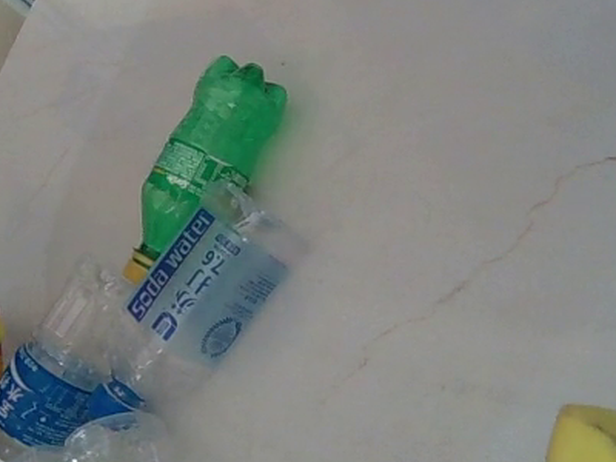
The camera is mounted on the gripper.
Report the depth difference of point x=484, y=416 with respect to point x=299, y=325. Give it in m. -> about -0.065 metres
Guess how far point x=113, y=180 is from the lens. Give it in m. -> about 0.494 metres
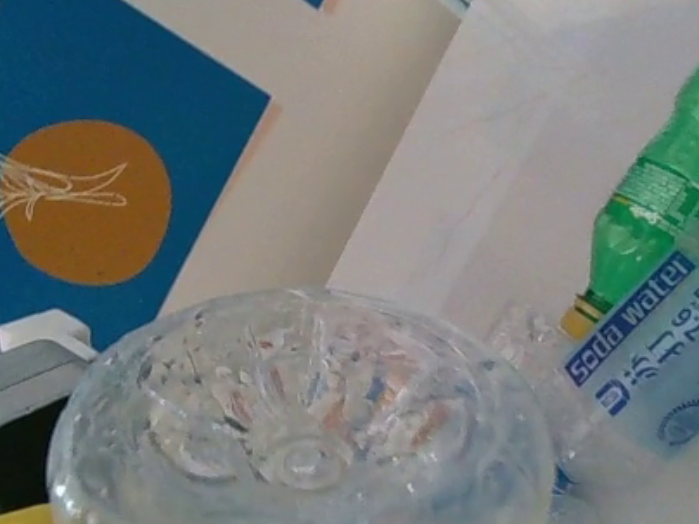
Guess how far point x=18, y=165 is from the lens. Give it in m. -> about 0.648 metres
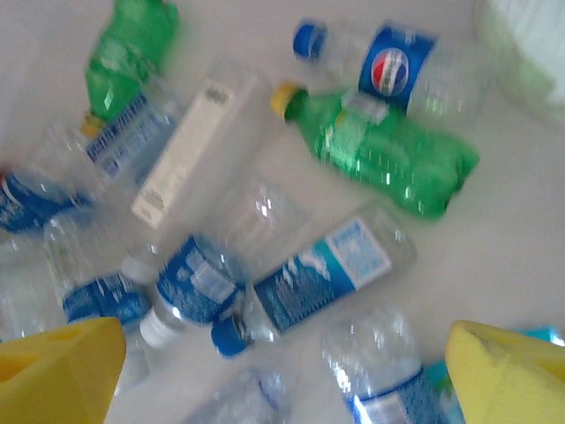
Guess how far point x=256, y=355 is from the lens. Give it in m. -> about 0.291 metres
